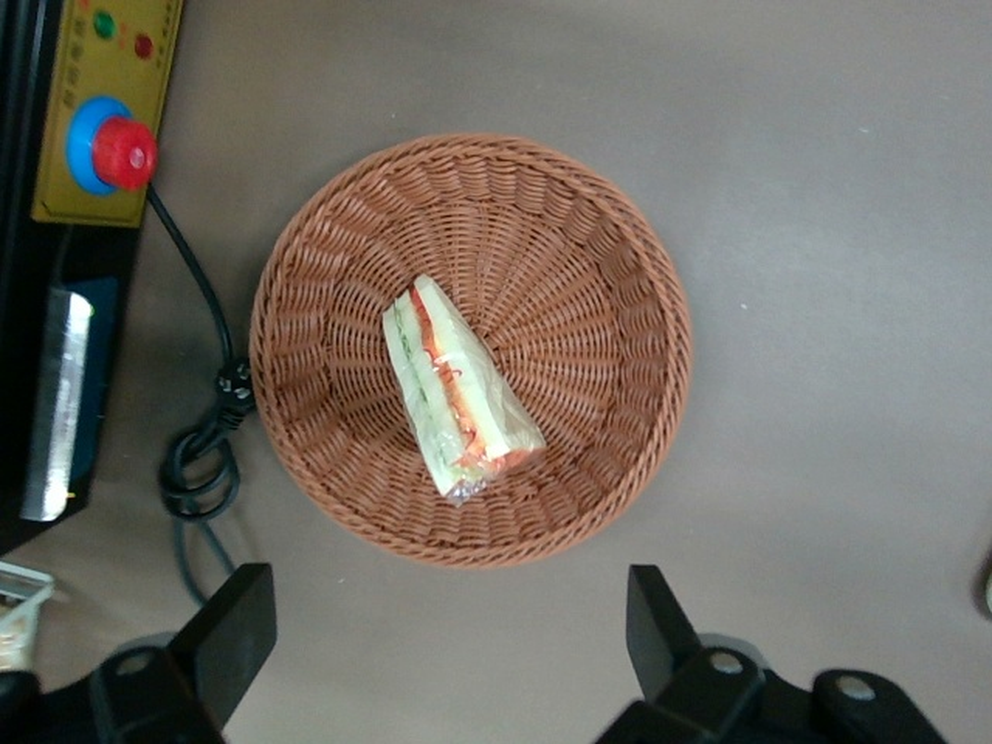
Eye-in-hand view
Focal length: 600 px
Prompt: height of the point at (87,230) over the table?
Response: 7.0cm

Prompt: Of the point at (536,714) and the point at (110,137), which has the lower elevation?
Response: the point at (536,714)

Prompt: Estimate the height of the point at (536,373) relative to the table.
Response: 1.9cm

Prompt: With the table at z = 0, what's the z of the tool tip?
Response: 29.8cm

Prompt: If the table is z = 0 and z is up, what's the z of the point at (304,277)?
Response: 3.9cm

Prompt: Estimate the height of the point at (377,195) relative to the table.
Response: 4.1cm

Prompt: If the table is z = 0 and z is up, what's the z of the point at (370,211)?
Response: 3.1cm

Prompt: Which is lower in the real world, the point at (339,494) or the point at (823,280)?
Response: the point at (823,280)

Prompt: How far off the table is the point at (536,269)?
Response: 1.8cm

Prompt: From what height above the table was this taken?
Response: 44.7cm

